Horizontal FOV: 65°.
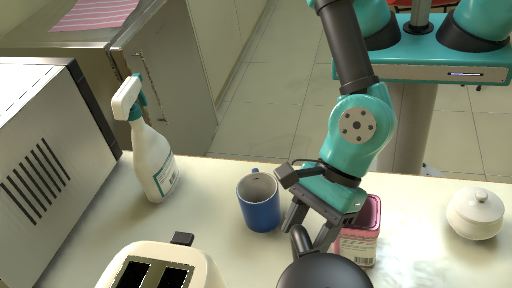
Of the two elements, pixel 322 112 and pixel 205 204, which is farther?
pixel 322 112

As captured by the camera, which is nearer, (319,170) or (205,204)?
(319,170)

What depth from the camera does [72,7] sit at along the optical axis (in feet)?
5.535

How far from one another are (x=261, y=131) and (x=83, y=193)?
144.3 centimetres

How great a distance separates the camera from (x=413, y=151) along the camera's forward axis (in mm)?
1421

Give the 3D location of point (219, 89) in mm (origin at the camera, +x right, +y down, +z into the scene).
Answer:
(-210, -314, 2305)

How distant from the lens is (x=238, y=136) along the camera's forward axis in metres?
2.236

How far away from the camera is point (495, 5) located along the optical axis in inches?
40.57

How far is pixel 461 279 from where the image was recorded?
2.175 ft

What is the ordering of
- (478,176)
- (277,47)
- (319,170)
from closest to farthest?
(319,170) → (478,176) → (277,47)

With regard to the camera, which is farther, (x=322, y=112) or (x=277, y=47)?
(x=277, y=47)

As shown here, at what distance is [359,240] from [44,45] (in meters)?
1.331

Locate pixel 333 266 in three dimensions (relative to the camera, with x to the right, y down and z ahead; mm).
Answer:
(95, 149, 488)

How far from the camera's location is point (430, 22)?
1224 millimetres

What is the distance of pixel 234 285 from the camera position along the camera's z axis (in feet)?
2.333

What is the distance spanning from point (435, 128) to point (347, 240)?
1632 millimetres

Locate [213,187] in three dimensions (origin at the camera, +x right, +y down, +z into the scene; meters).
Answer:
(-0.095, 0.097, 0.891)

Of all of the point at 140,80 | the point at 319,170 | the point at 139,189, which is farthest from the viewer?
the point at 139,189

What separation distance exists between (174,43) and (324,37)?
1.509 meters

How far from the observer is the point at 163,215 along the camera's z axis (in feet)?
2.794

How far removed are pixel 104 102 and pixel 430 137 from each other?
5.092 ft

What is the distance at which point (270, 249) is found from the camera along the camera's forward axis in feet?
2.476

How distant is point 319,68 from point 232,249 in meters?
2.037
